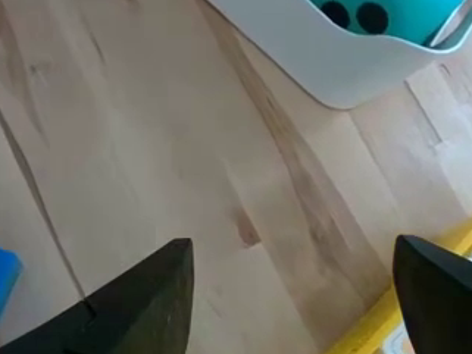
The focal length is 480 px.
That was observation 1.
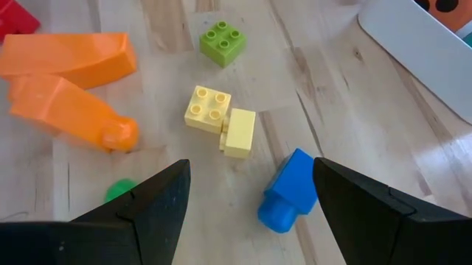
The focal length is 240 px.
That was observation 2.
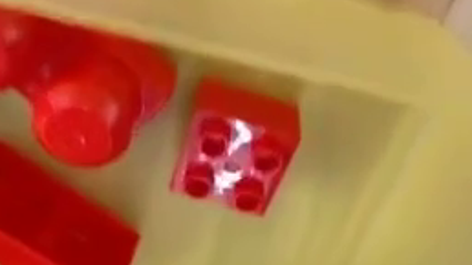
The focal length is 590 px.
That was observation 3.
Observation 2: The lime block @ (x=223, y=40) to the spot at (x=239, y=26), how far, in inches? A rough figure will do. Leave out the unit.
2
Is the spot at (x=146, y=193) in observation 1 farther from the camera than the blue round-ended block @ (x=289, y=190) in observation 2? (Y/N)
Y
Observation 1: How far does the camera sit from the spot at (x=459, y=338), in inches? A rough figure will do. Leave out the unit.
3
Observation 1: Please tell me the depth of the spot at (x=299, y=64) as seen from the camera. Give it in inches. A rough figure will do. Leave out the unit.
10
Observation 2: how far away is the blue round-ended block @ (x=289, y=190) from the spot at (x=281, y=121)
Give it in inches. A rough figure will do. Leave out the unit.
3
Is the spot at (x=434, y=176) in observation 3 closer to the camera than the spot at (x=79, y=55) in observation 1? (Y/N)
Y
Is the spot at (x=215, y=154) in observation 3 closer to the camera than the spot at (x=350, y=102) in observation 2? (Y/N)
Y
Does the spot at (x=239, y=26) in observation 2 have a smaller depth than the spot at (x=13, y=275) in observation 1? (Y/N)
N
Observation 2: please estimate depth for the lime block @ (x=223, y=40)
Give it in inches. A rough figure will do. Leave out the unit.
9
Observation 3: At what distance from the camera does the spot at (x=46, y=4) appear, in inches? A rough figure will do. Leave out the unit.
4
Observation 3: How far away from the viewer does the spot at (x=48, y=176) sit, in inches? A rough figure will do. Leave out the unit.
8
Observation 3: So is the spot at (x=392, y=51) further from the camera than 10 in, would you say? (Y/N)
N
